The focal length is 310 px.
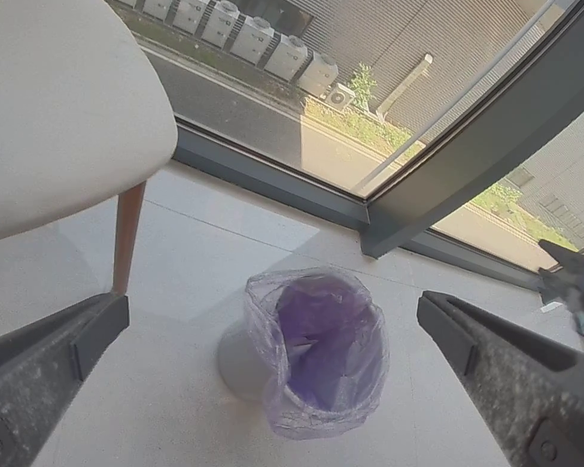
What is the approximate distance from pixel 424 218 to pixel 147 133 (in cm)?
72.4

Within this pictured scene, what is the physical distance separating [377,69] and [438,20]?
17.2cm

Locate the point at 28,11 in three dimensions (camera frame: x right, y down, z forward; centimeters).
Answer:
(-24.5, -18.9, 17.5)

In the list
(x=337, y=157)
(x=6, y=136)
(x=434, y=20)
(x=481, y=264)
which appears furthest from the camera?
(x=481, y=264)

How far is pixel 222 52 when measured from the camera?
584 millimetres

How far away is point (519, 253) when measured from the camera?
135.7 centimetres

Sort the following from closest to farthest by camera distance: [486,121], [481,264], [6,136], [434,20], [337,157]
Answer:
[6,136]
[434,20]
[486,121]
[337,157]
[481,264]

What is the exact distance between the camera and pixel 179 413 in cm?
51.5

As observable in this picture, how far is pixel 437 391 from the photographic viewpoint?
2.867 feet

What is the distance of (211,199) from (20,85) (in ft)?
1.90

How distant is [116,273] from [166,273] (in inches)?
6.02

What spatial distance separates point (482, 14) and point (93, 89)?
2.379 ft

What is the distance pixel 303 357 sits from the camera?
0.55m

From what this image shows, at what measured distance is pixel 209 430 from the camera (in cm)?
53.1

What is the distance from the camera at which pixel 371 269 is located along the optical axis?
943 mm

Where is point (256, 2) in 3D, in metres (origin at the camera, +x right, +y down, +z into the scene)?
(-0.063, -0.445, 0.493)

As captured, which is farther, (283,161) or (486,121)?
(283,161)

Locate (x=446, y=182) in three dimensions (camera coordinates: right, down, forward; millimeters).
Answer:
(383, -109, 727)

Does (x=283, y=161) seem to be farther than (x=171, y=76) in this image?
Yes

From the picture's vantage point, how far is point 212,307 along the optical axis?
0.63 metres

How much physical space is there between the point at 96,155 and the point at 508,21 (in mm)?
793

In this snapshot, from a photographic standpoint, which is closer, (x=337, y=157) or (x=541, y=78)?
(x=541, y=78)

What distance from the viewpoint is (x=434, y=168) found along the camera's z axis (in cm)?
76.9
